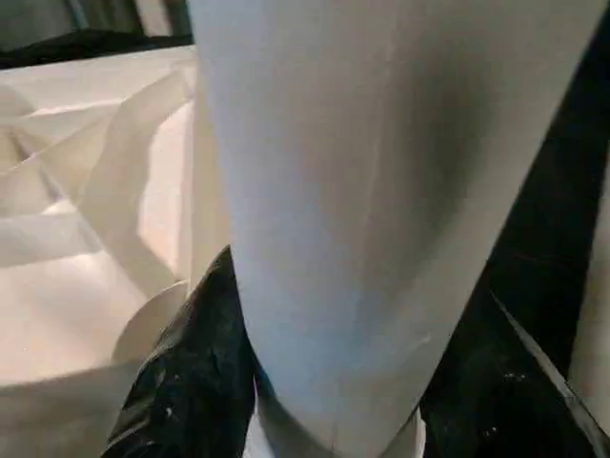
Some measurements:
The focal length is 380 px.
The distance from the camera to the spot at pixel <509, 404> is 6 centimetres.
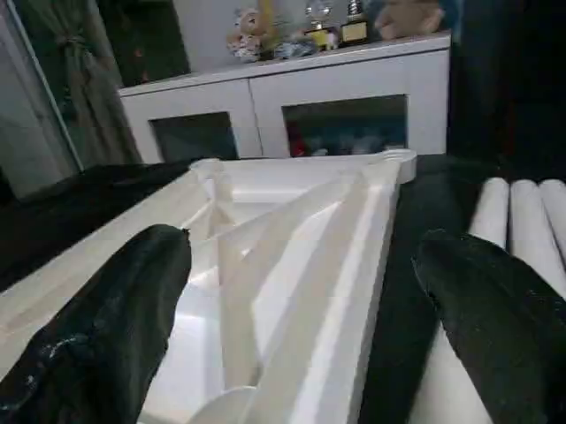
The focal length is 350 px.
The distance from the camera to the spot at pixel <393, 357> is 23 centimetres.
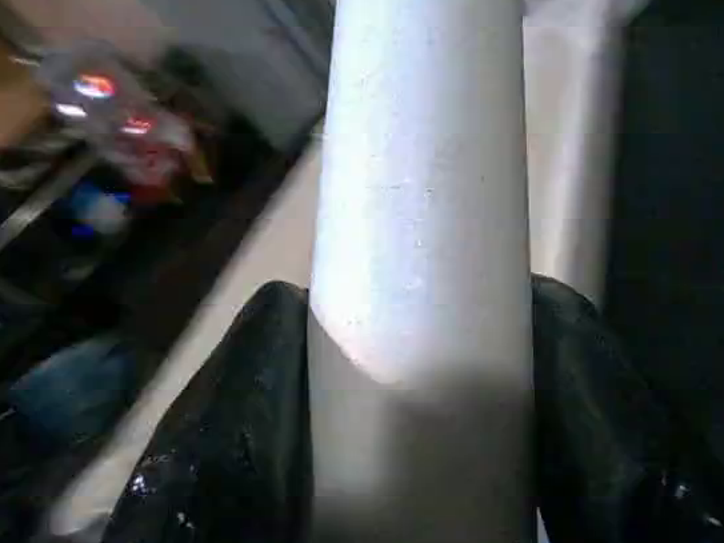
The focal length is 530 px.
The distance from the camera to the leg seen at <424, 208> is 8 centimetres.
